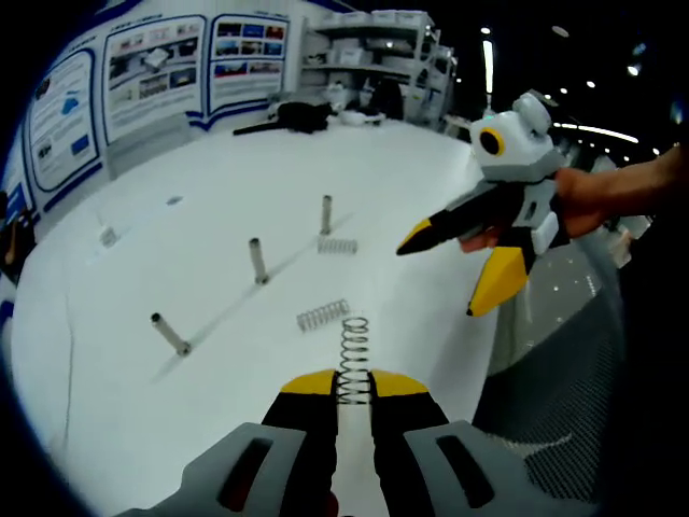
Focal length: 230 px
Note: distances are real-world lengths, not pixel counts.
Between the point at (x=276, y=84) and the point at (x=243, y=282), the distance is 2.69 m.
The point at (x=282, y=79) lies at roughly 1.90 m from the camera.
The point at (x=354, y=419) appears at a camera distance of 0.16 m.
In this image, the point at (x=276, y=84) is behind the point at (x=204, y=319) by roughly 1.68 m.
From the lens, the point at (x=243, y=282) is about 0.25 m away.
